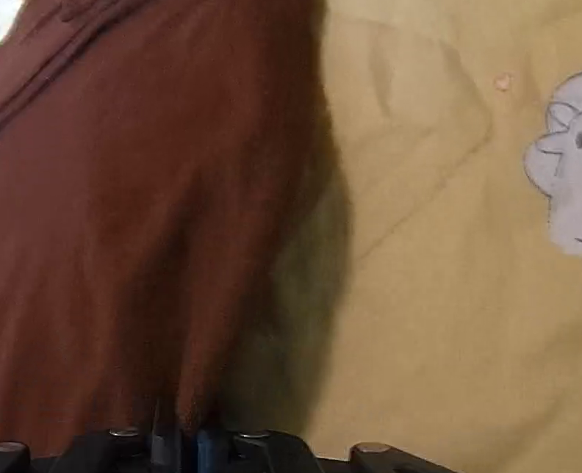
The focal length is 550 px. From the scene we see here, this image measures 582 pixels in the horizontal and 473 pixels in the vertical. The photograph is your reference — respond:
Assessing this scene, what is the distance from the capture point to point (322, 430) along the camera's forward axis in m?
0.14

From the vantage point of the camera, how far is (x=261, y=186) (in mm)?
183

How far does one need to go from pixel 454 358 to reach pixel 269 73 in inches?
4.99

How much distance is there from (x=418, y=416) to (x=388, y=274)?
4.1 centimetres

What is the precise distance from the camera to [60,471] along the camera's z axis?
0.241 ft

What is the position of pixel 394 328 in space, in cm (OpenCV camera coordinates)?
(2.8, 2.4, 14.3)

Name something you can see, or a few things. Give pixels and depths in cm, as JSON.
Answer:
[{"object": "yellow quilt", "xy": [521, 376], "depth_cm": 11.8}]

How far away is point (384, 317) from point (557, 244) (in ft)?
0.17

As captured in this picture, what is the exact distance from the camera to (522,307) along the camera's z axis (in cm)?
12.4

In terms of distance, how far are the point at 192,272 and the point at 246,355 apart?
0.04m

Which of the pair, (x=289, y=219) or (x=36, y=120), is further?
(x=36, y=120)

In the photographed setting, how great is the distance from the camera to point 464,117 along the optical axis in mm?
155

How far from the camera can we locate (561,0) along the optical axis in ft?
0.48

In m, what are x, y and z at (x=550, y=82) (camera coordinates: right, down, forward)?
(0.077, -0.045, 0.142)

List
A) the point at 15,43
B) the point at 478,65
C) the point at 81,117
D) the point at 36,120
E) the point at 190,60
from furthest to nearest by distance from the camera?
1. the point at 15,43
2. the point at 36,120
3. the point at 81,117
4. the point at 190,60
5. the point at 478,65

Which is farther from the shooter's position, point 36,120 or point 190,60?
point 36,120

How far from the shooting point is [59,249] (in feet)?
0.82

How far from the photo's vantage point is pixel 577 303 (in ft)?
0.38
